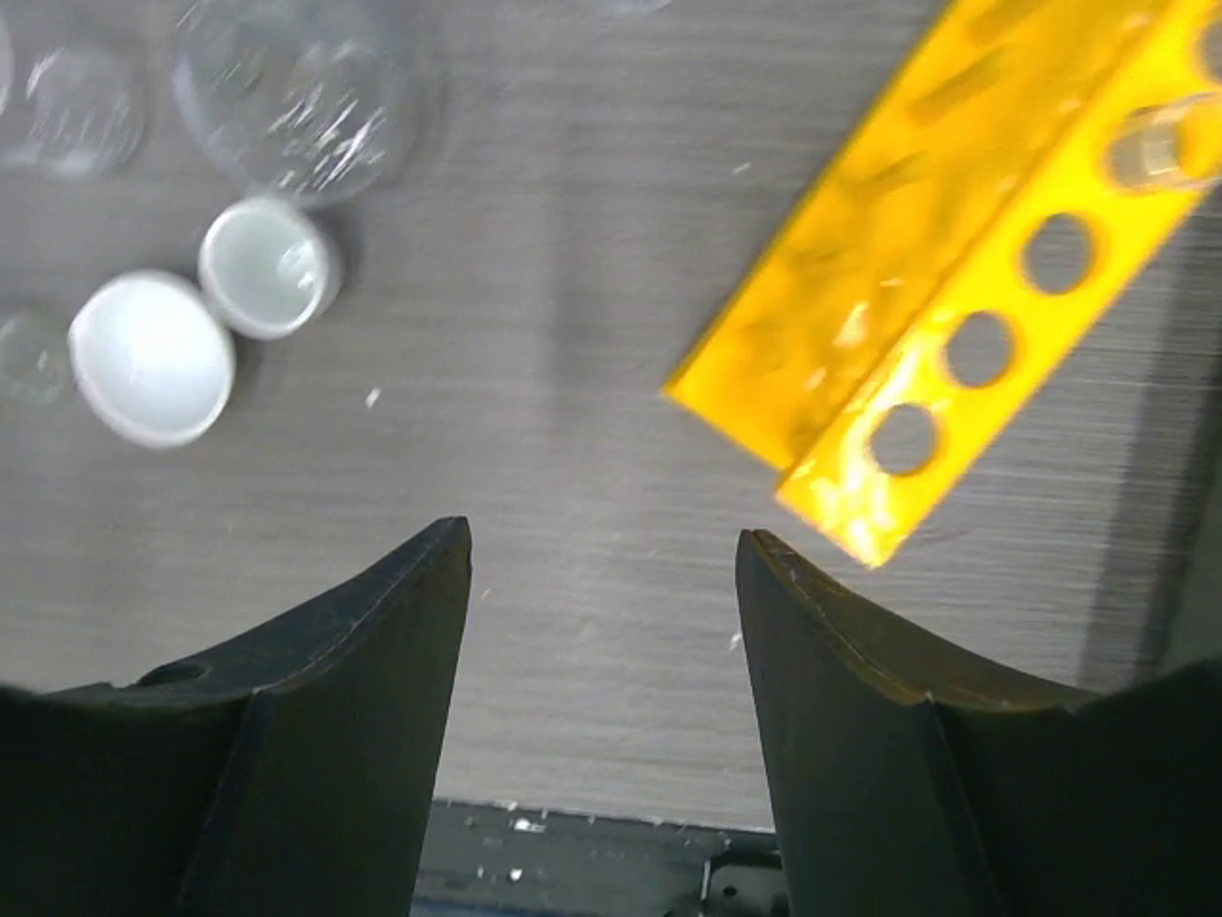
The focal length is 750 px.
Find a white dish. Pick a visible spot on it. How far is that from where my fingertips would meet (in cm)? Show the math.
Where the fingertips would meet: pixel (599, 548), depth ≈ 14.9 cm
White dish: pixel (155, 363), depth ≈ 29.8 cm
Ahead = object depth − fingertip depth = 29.8 − 14.9 = 14.9 cm
Right of the fingertips ≈ -18.2 cm
Down from the fingertips ≈ -5.6 cm
Straight-line distance = √(ahead² + right² + down²) = √(14.9² + (-18.2)² + (-5.6)²) = 24.2 cm
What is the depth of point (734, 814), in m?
0.346
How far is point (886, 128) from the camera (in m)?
0.263
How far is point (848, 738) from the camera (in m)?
0.080
